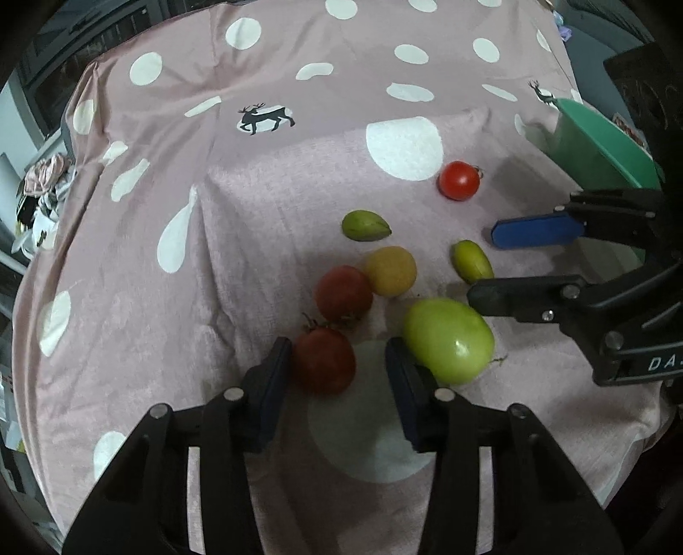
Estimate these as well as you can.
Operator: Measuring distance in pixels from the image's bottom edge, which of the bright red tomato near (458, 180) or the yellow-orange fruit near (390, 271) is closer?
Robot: The yellow-orange fruit
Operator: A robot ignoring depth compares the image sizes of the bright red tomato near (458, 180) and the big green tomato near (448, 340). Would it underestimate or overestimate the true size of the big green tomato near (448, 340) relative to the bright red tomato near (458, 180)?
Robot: Overestimate
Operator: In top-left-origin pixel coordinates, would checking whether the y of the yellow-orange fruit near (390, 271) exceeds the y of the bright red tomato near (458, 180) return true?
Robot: Yes
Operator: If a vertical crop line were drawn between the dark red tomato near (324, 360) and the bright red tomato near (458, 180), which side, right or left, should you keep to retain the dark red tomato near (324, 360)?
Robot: Left
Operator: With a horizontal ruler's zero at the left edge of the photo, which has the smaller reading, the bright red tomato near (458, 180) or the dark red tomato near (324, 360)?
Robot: The dark red tomato
